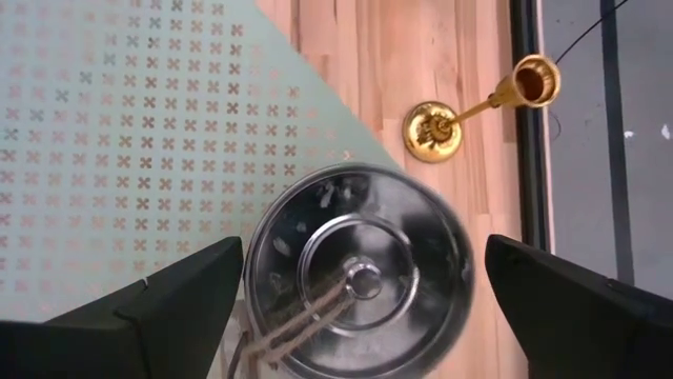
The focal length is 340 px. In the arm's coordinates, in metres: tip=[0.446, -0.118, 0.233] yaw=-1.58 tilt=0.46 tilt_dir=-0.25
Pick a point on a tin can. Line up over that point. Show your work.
Tin can: pixel (358, 283)
Where the gripper would land: (367, 251)
Offset right in the picture ~ -0.004 m
Offset up in the picture ~ -0.009 m
Picture right, in the arm's axes = (cos(yaw), sin(yaw)) = (cos(-1.58), sin(-1.58)) = (-0.009, -1.000)
Picture up, in the arm's axes = (-sin(yaw), cos(yaw)) = (1.000, -0.009)
Move = offset right * picture right + offset up * picture up = -0.004 * (-0.009, -1.000) + (-0.009) * (1.000, -0.009) = (-0.009, 0.004) m
New position = tip + move = (0.446, -0.118) + (-0.009, 0.004) = (0.437, -0.114) m
Length of the move = sqrt((-0.009)**2 + 0.004**2) = 0.010 m
Lined up already (within 0.02 m)? 0.010 < 0.02, so yes
